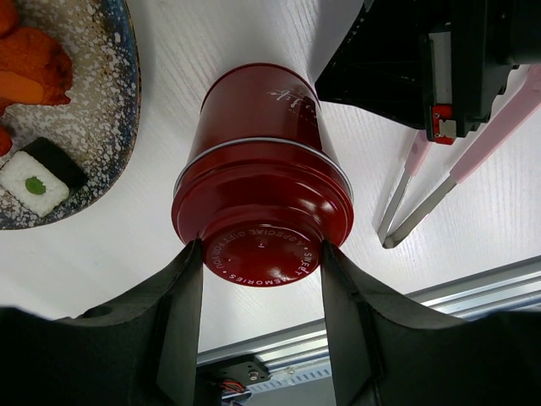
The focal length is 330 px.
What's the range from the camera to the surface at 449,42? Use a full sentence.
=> The image puts the surface at 449,42 at a depth of 4.6 inches.
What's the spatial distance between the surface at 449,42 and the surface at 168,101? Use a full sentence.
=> Measured point to point, the surface at 449,42 and the surface at 168,101 are 6.7 inches apart.
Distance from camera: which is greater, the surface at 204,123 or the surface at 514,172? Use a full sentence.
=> In this photo, of the surface at 204,123 and the surface at 514,172, the more distant one is the surface at 514,172.
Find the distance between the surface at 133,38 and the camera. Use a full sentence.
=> The range from the camera to the surface at 133,38 is 7.0 inches.
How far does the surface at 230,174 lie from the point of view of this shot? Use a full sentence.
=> The image puts the surface at 230,174 at a depth of 5.0 inches.
